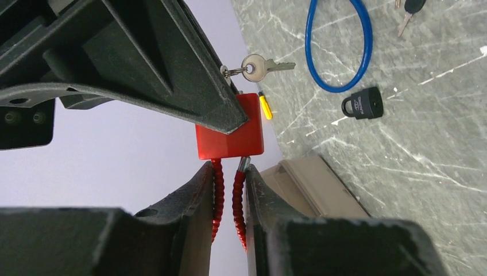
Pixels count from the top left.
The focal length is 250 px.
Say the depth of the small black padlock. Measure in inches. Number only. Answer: 17.5
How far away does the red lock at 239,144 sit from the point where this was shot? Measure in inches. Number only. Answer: 4.9
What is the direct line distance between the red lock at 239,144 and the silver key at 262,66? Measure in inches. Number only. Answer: 1.7
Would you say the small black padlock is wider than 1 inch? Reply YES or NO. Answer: YES
